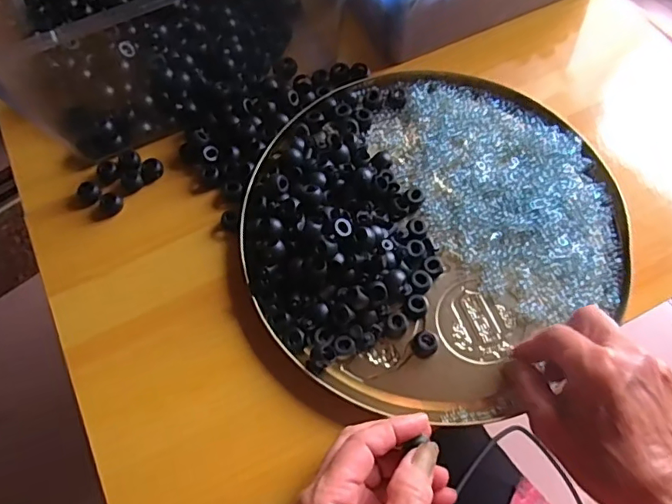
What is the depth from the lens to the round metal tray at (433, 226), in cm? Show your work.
Edges: (238, 243), (632, 243)
True size across the line of sight ≈ 30.9 cm
Apparent size = 632 - 238 = 394 px
Focal length ≈ 510 px
Depth = focal length · true size / apparent size = 510 · 30.9 / 394 = 40.0 cm
